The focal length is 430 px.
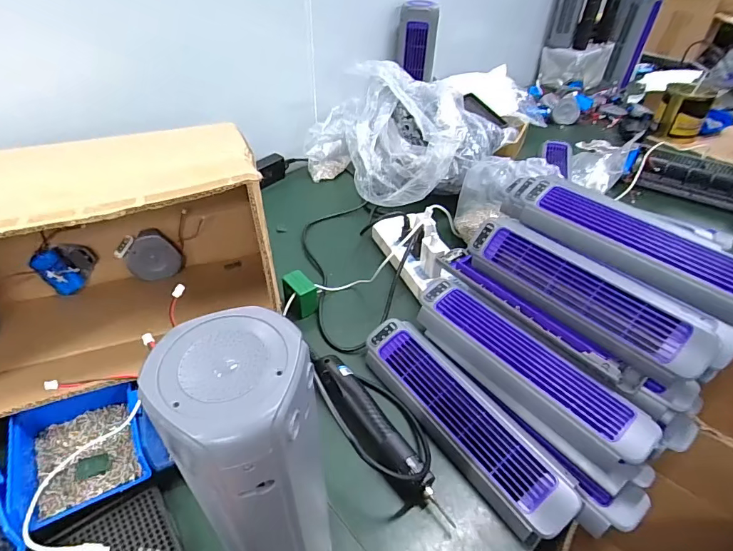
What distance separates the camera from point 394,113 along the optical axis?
95.0 centimetres

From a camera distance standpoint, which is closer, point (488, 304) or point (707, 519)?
point (488, 304)

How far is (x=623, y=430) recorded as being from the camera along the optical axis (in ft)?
1.46

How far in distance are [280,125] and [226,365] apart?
847 mm

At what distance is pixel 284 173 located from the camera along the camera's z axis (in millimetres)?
981

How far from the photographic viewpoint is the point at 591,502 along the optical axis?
447mm

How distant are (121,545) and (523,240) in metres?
0.57

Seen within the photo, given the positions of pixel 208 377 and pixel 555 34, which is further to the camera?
pixel 555 34

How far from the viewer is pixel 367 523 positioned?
0.45m

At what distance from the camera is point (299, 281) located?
2.143 ft

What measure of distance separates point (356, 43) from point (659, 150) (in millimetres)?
1321

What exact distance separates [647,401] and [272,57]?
2.970 feet

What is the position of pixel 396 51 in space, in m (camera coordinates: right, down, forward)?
(0.072, -0.543, 1.047)

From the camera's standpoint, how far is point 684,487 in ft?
3.47

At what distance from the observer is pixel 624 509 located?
44.1cm

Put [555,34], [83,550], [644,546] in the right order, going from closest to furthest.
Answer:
1. [83,550]
2. [644,546]
3. [555,34]

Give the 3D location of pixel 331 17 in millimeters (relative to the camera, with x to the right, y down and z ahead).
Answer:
(-151, -1125, 1885)

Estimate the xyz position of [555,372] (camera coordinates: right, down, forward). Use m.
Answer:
(0.223, 0.115, 0.511)

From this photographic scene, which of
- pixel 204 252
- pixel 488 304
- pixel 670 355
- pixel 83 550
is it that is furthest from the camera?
pixel 204 252

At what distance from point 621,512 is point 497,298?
26.4cm

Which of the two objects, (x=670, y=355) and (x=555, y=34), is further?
(x=555, y=34)

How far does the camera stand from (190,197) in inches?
16.08

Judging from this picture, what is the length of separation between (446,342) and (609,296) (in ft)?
0.66
